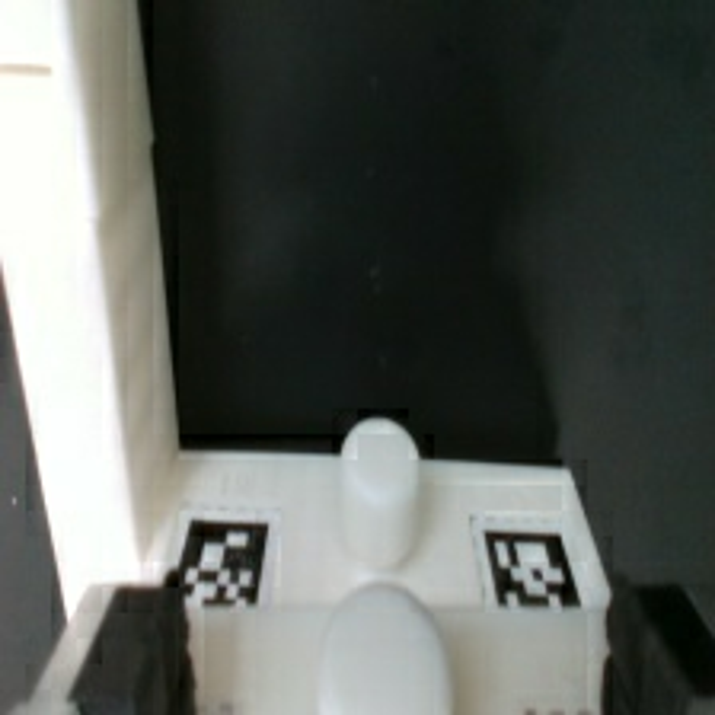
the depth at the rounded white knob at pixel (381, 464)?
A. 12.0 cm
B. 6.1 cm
A.
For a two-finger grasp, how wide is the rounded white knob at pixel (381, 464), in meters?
0.017 m
